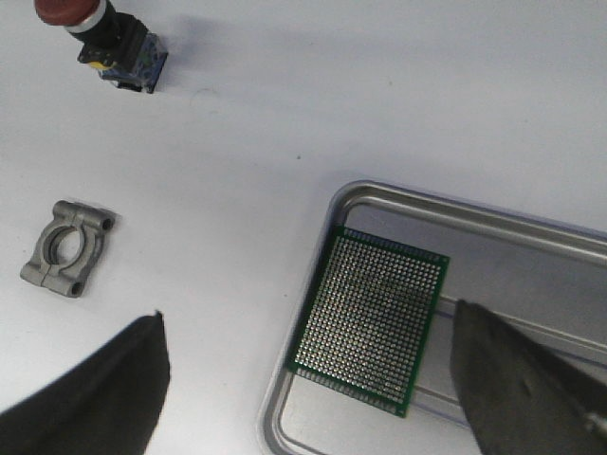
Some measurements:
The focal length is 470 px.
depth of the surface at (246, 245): 26.6 centimetres.
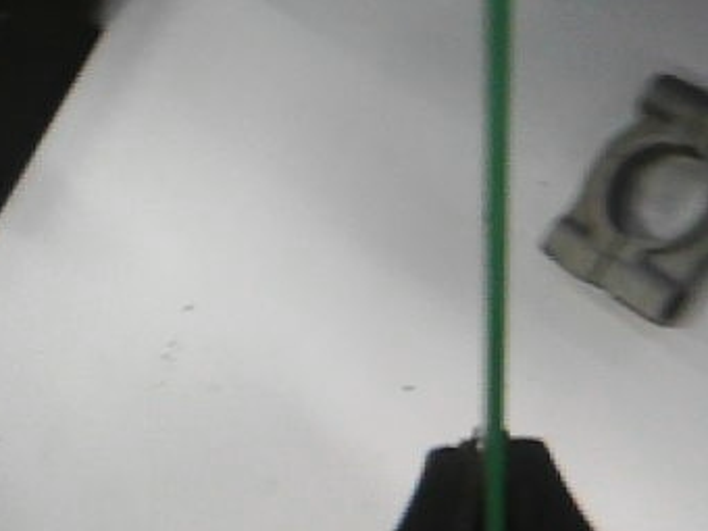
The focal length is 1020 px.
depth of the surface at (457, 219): 28.1 centimetres.
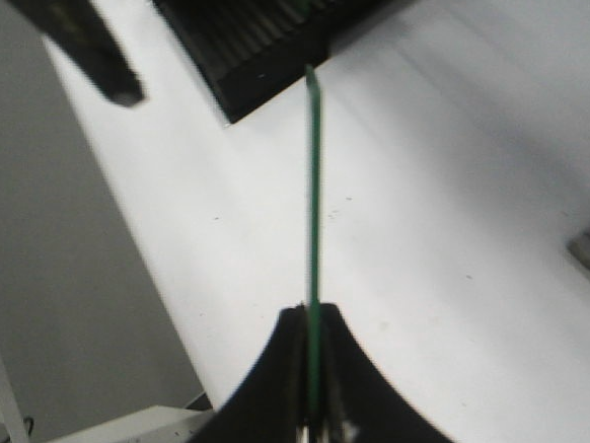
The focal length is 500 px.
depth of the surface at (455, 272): 29.3 centimetres.
